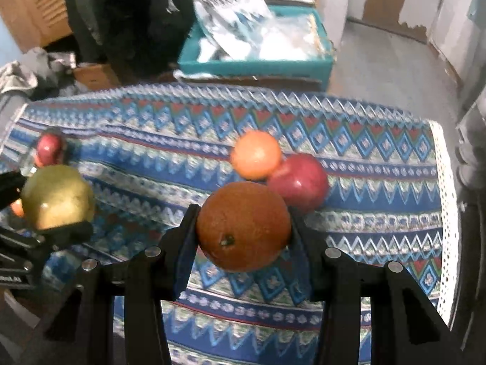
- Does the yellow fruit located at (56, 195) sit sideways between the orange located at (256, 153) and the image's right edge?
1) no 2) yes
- 1) no
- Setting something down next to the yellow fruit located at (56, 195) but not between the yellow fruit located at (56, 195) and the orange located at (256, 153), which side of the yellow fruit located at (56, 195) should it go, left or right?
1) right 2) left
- 2) left
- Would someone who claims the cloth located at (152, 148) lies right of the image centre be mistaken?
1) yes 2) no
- 1) yes
